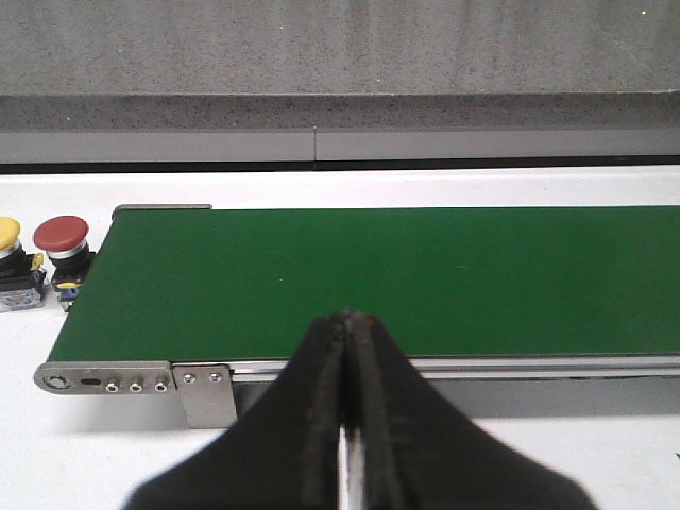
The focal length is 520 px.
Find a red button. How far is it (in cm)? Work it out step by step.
Location: (62, 233)
Edge pixels: (34, 233), (86, 233)
Apparent span = 86 - 34 = 52 px
Real span ~ 3.7 cm
Distance = focal length * real span / apparent span = 520 * 3.7 / 52 = 37.0 cm
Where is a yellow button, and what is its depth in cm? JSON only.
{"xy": [11, 227], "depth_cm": 40.0}
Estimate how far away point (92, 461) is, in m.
0.34
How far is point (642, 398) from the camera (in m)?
0.38
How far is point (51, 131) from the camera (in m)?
0.56
